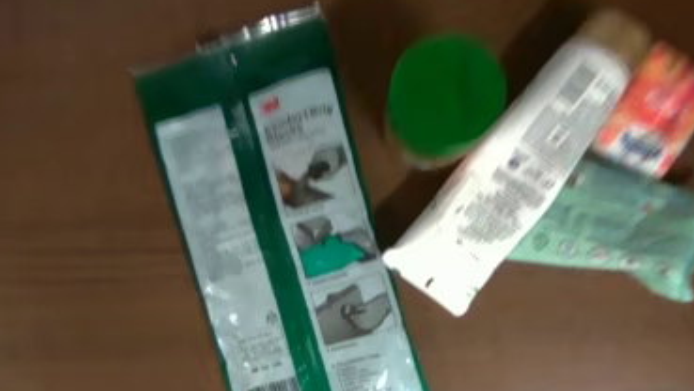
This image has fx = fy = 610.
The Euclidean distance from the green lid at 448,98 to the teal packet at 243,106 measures 148 mm.
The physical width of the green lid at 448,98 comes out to 67 mm.
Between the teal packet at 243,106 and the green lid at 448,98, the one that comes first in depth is the green lid.
